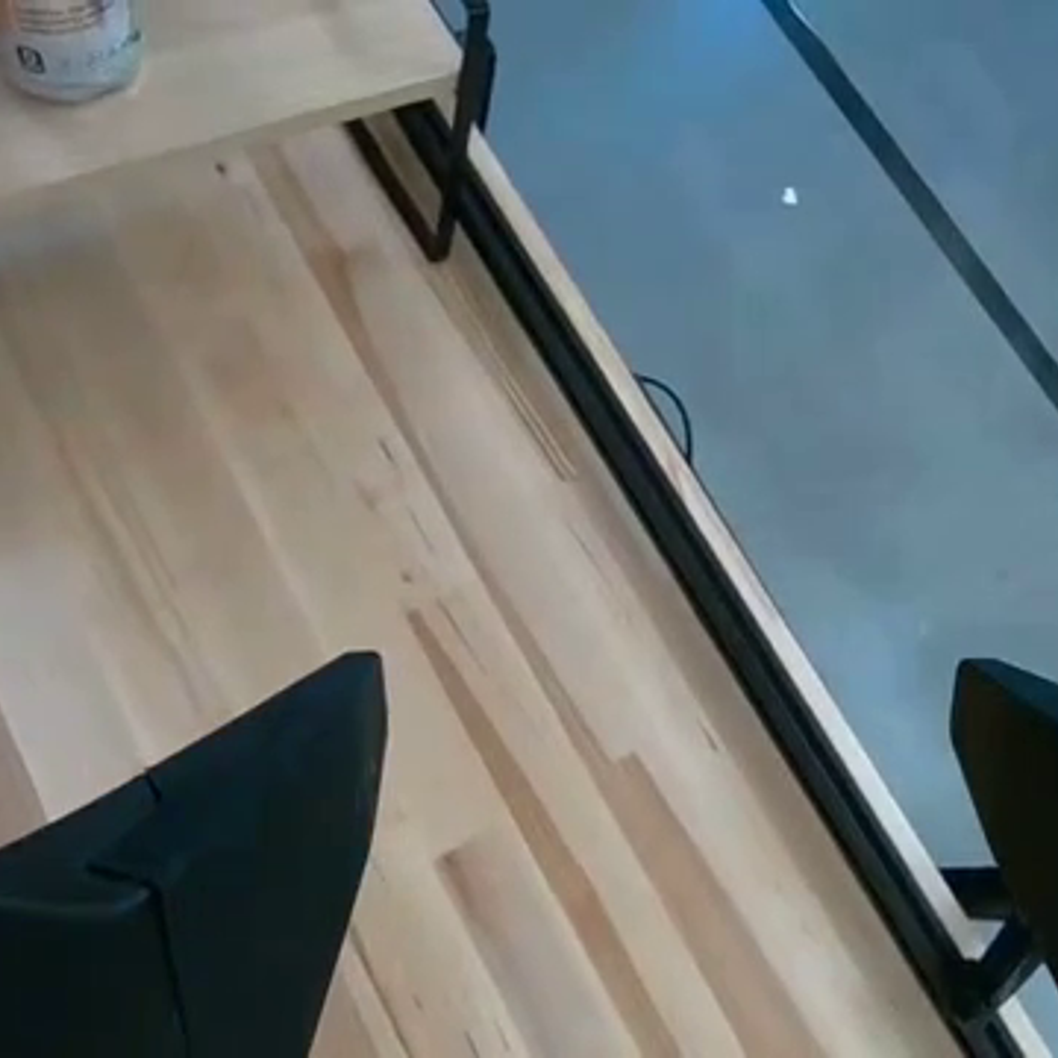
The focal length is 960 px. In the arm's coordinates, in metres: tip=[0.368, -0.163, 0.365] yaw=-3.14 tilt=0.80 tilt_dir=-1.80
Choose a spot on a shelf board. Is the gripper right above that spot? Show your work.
Shelf board: at (268, 69)
Spot straight below the gripper: (439, 886)
Gap right in the picture ≈ -0.107 m
Gap up in the picture ≈ 0.314 m
Picture right, in the arm's axes = (cos(yaw), sin(yaw)) = (cos(-3.14), sin(-3.14)) = (-1.000, -0.002)
Picture up, in the arm's axes = (-sin(yaw), cos(yaw)) = (0.002, -1.000)
Move = gap right × picture right + gap up × picture up = -0.107 × (-1.000, -0.002) + 0.314 × (0.002, -1.000) = (0.108, -0.314) m
Goal = tip + move = (0.368, -0.163) + (0.108, -0.314) = (0.476, -0.477) m
Distance to move = √(0.108² + (-0.314)²) = 0.332 m
Lined up (within 0.02 m)? 0.332 ≥ 0.02, so no
